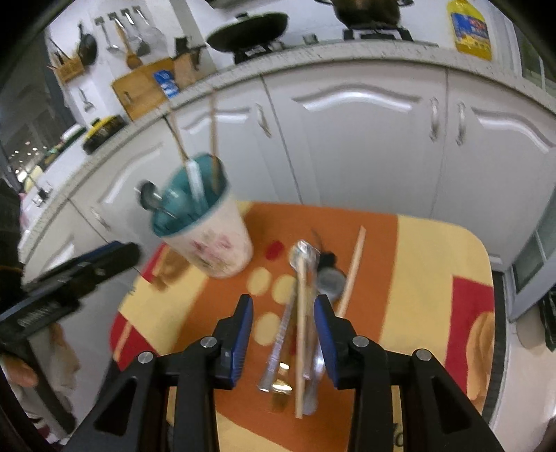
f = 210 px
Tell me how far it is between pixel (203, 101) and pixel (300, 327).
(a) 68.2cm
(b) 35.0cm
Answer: a
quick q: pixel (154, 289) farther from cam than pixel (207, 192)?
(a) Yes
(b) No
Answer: a
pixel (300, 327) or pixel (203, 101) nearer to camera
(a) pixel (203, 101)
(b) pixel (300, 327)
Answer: b
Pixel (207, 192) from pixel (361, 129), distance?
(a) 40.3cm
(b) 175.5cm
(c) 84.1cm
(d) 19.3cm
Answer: a
